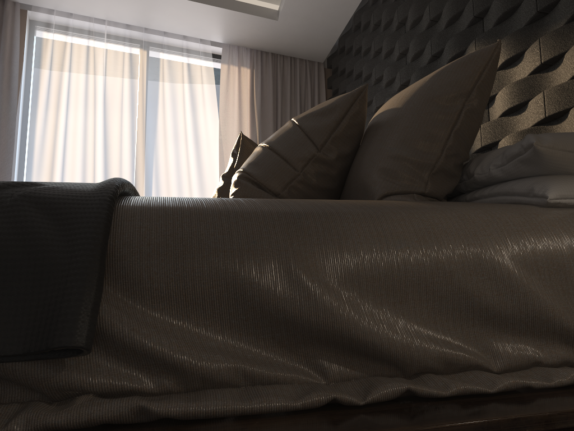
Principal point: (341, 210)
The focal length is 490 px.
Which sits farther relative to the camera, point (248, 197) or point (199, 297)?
point (248, 197)

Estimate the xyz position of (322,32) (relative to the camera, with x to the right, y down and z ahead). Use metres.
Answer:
(-0.16, -1.49, 4.12)

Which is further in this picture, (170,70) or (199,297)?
(170,70)

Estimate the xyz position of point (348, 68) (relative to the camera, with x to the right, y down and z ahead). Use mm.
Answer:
(63, -1136, 3937)

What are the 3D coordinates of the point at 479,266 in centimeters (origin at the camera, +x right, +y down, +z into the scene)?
(24, 10, 85)

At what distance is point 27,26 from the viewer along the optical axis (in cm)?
377

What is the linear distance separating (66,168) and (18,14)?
3.86ft

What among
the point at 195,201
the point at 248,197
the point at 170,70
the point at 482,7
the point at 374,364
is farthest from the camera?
the point at 170,70

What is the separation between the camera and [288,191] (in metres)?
1.46

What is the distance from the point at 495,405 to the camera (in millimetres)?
695

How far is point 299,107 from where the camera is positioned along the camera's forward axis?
4477mm

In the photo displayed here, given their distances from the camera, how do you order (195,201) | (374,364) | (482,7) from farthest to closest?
1. (482,7)
2. (195,201)
3. (374,364)

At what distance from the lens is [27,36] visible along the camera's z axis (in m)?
3.63

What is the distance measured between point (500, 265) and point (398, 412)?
1.06 ft

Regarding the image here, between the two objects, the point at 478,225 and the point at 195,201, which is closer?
the point at 195,201

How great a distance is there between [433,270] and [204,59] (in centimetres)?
393

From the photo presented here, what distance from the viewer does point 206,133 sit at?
4136 millimetres

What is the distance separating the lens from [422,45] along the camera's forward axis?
2.71 m

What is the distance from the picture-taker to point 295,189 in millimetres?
1466

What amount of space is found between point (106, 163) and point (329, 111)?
2865 millimetres

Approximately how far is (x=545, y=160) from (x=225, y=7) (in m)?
3.29

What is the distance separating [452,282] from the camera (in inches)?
32.6

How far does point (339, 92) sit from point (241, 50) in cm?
98
